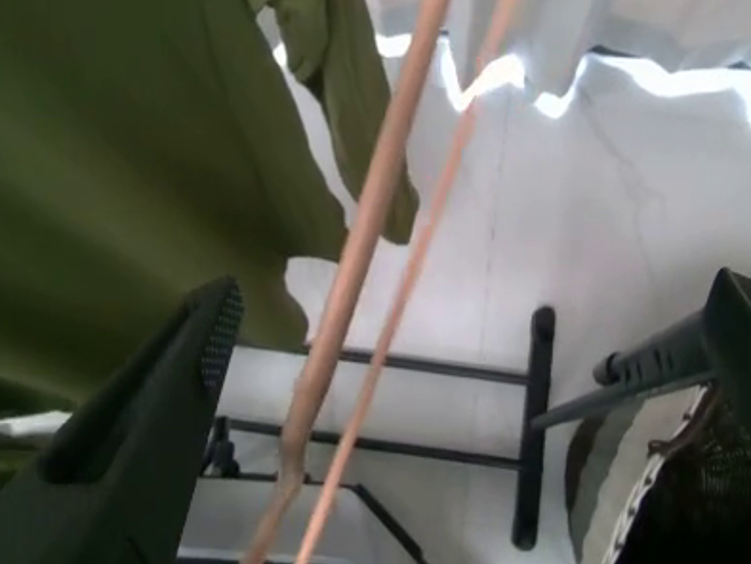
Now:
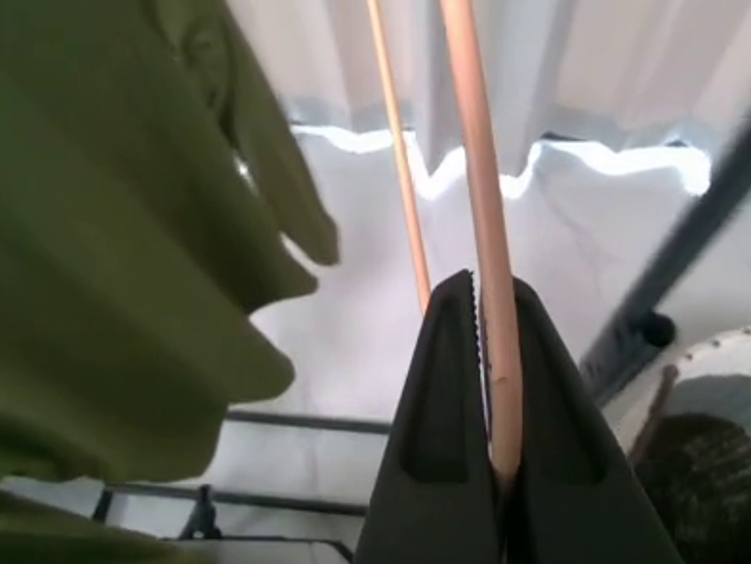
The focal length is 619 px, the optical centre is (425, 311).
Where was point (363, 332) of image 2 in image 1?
[386, 259]
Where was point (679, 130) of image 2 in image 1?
[744, 51]
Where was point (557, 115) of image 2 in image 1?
[610, 26]
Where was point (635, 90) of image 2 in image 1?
[703, 2]
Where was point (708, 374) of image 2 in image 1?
out of view
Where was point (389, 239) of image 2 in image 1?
[417, 158]
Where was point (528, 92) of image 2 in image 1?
[584, 0]
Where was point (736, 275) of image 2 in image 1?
out of view
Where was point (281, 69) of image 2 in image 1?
out of view
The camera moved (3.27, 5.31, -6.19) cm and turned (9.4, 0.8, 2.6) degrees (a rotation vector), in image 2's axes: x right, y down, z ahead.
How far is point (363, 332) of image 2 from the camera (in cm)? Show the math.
In image 1: (386, 259)
Lens distortion: small
Corrected for the turn = (386, 259) rotated by (-9.4, -0.8, -2.6) degrees = (377, 363)
Disparity in y = 363 - 332 = 31 px
Pixels from centre = 363 - 311 = 52 px
Depth = (focal length × move down - pixels from centre × move ahead) / disparity = (619 × 5.31 - 52 × (-6.19)) / 31 = (3286.89 - (-321.88)) / 31 = 3608.77 / 31 = 116.4 cm
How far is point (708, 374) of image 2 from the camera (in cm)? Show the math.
In image 1: out of view, so can't triangulate
Estimated depth ≈ 77.8 cm
